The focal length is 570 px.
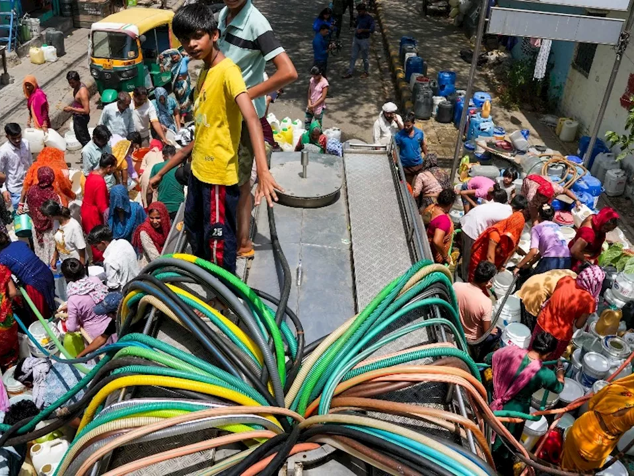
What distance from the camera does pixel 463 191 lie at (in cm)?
801

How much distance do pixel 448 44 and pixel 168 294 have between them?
17.7m

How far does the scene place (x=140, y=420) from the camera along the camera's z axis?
214 centimetres

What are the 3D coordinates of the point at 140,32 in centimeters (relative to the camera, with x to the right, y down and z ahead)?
(-391, -454, 1272)

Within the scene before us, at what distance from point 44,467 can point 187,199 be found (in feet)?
7.16

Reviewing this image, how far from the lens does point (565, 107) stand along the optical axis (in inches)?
528

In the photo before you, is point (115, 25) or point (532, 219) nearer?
point (532, 219)

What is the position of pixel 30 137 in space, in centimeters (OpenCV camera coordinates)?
(-436, -153, 875)

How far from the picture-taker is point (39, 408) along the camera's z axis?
4.18m

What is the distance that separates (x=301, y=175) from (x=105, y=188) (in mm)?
2709

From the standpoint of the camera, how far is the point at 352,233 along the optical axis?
4.37 meters

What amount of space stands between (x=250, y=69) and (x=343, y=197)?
1484 mm

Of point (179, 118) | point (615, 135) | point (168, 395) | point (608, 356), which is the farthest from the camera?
point (179, 118)

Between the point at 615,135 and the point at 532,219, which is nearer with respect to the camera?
the point at 615,135

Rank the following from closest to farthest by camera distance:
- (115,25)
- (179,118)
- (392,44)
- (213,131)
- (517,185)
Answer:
1. (213,131)
2. (517,185)
3. (179,118)
4. (115,25)
5. (392,44)

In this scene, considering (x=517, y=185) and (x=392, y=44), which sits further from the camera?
(x=392, y=44)

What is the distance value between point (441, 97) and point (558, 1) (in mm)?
5269

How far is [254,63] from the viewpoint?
4020 millimetres

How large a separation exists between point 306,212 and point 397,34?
638 inches

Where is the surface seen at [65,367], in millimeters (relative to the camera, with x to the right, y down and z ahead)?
(-1963, 1009, 4487)

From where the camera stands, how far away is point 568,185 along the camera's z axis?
857 cm

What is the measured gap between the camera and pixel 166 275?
282 cm

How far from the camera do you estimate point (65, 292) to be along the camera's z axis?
248 inches
